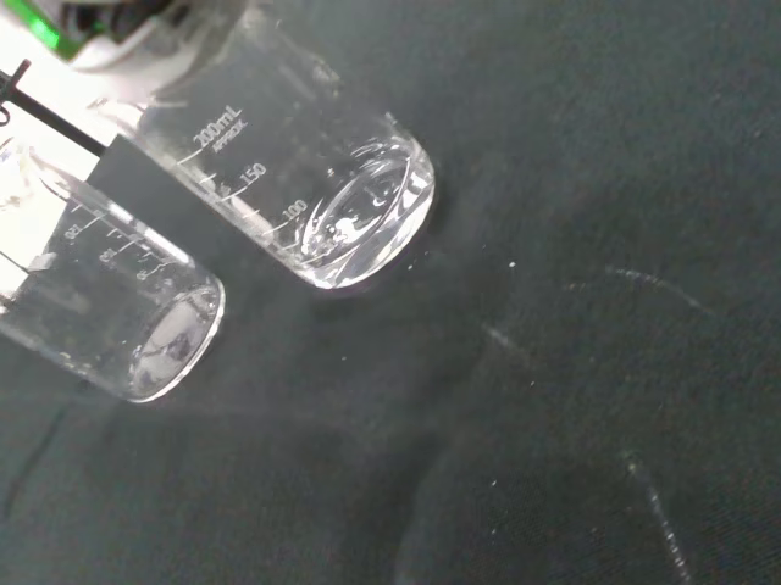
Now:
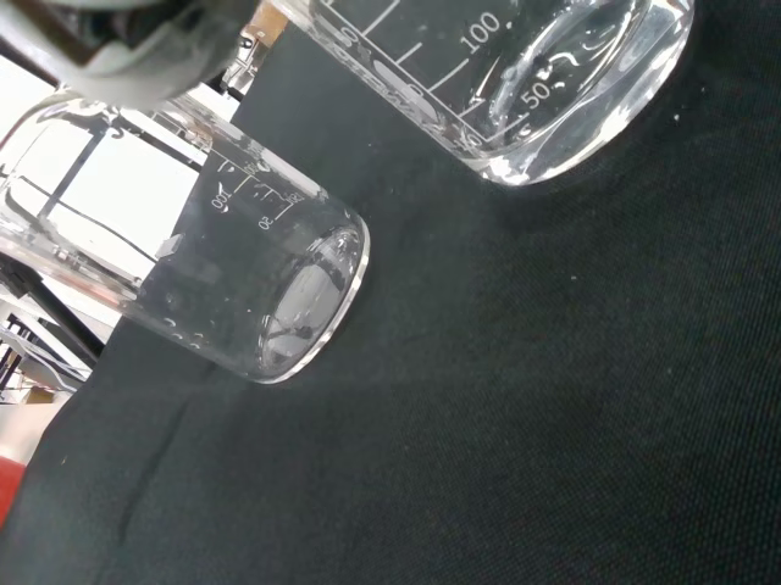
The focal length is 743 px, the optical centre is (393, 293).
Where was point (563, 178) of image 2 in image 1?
[353, 288]
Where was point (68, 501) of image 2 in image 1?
out of view
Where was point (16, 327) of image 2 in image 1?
out of view
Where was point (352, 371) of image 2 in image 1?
[203, 399]
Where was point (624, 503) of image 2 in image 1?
[342, 495]
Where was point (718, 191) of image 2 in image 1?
[419, 321]
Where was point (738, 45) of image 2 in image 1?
[448, 229]
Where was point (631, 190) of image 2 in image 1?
[382, 307]
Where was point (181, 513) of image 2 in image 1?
[61, 497]
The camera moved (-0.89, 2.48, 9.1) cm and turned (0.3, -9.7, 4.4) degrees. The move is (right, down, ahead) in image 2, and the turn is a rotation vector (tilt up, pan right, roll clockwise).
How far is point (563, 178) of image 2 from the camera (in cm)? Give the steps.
Same point in image 1: (353, 288)
Lens distortion: small
Corrected for the turn = (353, 288) rotated by (-0.3, 9.7, -4.4) degrees = (479, 290)
Disparity in y = 290 − 178 = 112 px
Pixels from centre = 290 − 293 = -3 px
Depth = (focal length × move down − pixels from centre × move ahead) ÷ disparity = (743 × 2.48 − (-3) × 9.1) ÷ 112 = (1842.64 − (-27.3)) ÷ 112 = 1869.94 ÷ 112 = 16.7 cm
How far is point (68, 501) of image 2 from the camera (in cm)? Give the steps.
Same point in image 1: out of view, so can't triangulate
Depth by eye ≈ 35.6 cm
